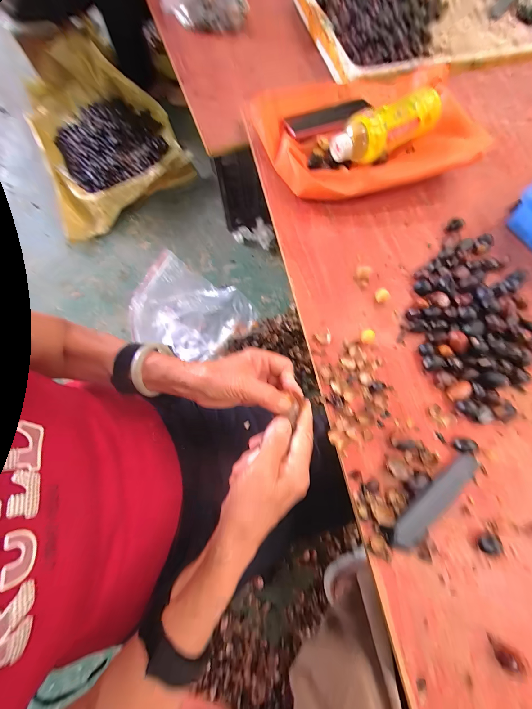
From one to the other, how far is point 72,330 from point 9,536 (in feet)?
0.70

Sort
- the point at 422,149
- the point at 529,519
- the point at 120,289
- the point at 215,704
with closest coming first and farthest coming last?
the point at 529,519 < the point at 422,149 < the point at 215,704 < the point at 120,289

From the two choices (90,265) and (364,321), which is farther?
(90,265)

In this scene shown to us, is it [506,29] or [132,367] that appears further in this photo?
[506,29]

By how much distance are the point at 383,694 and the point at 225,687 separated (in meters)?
0.48

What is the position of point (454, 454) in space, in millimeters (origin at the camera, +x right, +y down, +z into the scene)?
(233, 124, 339)

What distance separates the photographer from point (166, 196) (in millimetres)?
936

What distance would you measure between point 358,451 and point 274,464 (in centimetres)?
15.0

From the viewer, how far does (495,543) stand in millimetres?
303

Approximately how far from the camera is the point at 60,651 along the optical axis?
0.22 meters

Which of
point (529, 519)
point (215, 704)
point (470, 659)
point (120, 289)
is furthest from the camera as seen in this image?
point (120, 289)

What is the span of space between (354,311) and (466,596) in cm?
35.6

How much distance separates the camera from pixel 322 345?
0.39m

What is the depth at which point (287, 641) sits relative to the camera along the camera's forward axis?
0.59 m

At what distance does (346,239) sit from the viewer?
1.459ft

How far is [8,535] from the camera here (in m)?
0.18

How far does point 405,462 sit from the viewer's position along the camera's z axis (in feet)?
1.10

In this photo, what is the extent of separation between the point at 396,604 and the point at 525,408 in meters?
0.29

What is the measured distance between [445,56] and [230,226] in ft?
2.01

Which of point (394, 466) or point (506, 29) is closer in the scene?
point (394, 466)

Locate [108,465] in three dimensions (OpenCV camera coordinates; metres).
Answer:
(-0.169, 0.119, 0.294)

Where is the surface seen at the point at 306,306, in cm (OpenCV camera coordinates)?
(6.2, -7.3, 41.6)

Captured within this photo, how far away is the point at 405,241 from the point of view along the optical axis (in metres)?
0.44
